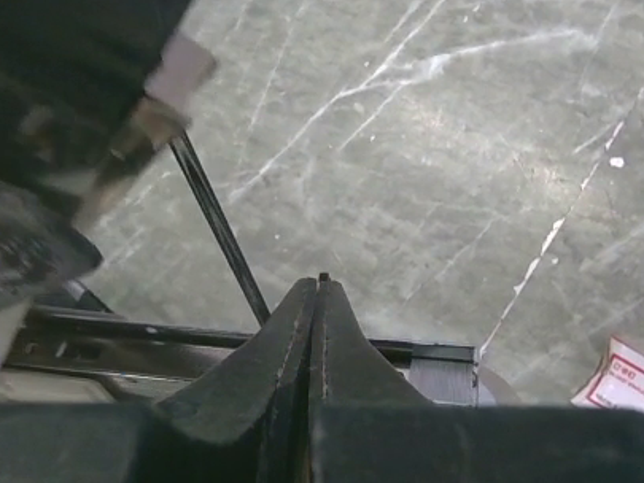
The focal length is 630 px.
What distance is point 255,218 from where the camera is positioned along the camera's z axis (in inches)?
16.62

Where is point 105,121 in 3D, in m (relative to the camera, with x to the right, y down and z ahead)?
(-0.036, -0.020, 0.104)

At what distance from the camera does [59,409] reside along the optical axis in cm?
3.5

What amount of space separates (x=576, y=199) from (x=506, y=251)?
4.6 centimetres

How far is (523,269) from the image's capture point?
33.7 centimetres

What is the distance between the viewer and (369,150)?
15.33 inches

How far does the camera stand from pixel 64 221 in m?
0.113

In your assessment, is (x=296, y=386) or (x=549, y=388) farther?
(x=549, y=388)

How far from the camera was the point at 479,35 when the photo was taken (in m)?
0.366

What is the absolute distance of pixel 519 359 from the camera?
33.3 centimetres

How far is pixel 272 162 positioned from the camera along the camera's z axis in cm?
42.2

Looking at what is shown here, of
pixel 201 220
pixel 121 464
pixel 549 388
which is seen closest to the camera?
pixel 121 464

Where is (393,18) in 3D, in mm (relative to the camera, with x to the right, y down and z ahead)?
(46, -143, 394)

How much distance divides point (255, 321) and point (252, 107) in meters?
0.148

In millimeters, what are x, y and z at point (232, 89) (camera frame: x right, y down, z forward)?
(-64, -109, 446)

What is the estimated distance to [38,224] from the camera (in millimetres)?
110

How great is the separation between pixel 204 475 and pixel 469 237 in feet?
1.054

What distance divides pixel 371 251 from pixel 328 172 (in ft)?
0.199

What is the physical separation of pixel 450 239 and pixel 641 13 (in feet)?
0.524

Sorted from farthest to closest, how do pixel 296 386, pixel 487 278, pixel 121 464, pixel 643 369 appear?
pixel 487 278
pixel 643 369
pixel 296 386
pixel 121 464

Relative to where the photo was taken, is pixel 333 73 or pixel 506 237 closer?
pixel 506 237

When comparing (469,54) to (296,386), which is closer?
(296,386)

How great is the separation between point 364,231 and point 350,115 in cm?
7.7
